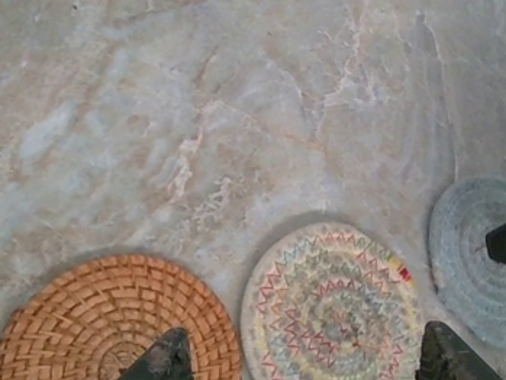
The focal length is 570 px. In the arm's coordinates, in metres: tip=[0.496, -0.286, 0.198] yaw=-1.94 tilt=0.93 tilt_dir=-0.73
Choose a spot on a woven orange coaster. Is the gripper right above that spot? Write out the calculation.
Woven orange coaster: at (102, 312)
Where the gripper would land: (126, 371)
Offset right in the image ≈ -0.014 m
Offset up in the image ≈ 0.025 m
Image right, in the arm's axes = (cos(yaw), sin(yaw)) = (cos(-1.94), sin(-1.94)) = (-0.361, -0.933)
Image up, in the arm's axes = (-sin(yaw), cos(yaw)) = (0.933, -0.361)
Move = offset right * image right + offset up * image up = -0.014 * (-0.361, -0.933) + 0.025 * (0.933, -0.361) = (0.028, 0.004) m
Target = tip + move = (0.496, -0.286) + (0.028, 0.004) = (0.524, -0.282) m
Length of the move = sqrt(0.028^2 + 0.004^2) = 0.028 m
Lined up (within 0.02 m)? 0.028 >= 0.02, so no
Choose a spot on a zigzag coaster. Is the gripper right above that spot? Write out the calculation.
Zigzag coaster: at (331, 305)
Where the gripper would land: (126, 371)
Offset right in the image ≈ 0.101 m
Offset up in the image ≈ 0.034 m
Image right, in the arm's axes = (cos(yaw), sin(yaw)) = (cos(-1.94), sin(-1.94)) = (-0.361, -0.933)
Image up, in the arm's axes = (-sin(yaw), cos(yaw)) = (0.933, -0.361)
Move = offset right * image right + offset up * image up = 0.101 * (-0.361, -0.933) + 0.034 * (0.933, -0.361) = (-0.005, -0.107) m
Target = tip + move = (0.496, -0.286) + (-0.005, -0.107) = (0.491, -0.393) m
Length of the move = sqrt((-0.005)^2 + (-0.107)^2) = 0.107 m
Lined up (within 0.02 m)? 0.107 >= 0.02, so no
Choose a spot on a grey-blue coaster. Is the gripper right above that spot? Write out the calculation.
Grey-blue coaster: at (505, 305)
Where the gripper would land: (126, 371)
Offset right in the image ≈ 0.219 m
Offset up in the image ≈ 0.039 m
Image right, in the arm's axes = (cos(yaw), sin(yaw)) = (cos(-1.94), sin(-1.94)) = (-0.361, -0.933)
Image up, in the arm's axes = (-sin(yaw), cos(yaw)) = (0.933, -0.361)
Move = offset right * image right + offset up * image up = 0.219 * (-0.361, -0.933) + 0.039 * (0.933, -0.361) = (-0.043, -0.218) m
Target = tip + move = (0.496, -0.286) + (-0.043, -0.218) = (0.453, -0.504) m
Length of the move = sqrt((-0.043)^2 + (-0.218)^2) = 0.222 m
Lined up (within 0.02 m)? 0.222 >= 0.02, so no
